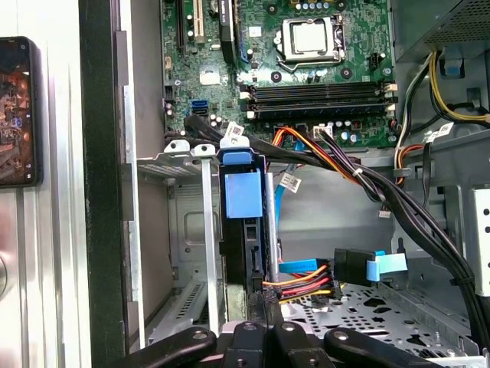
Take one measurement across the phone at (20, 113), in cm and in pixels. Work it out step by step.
True span ≈ 16.5 cm
Endpoints: (20, 37), (20, 186)
Span in pixels = 186 - 37 = 149 px
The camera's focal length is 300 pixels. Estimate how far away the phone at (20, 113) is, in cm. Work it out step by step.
Distance from the camera = focal length * true span / span in pixels = 300 * 16.5 / 149 = 33.2 cm
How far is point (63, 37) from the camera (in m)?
0.344
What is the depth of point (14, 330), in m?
0.333
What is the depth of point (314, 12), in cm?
32.3
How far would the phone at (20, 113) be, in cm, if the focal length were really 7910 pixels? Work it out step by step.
Distance from the camera = focal length * true span / span in pixels = 7910 * 16.5 / 149 = 875.9 cm
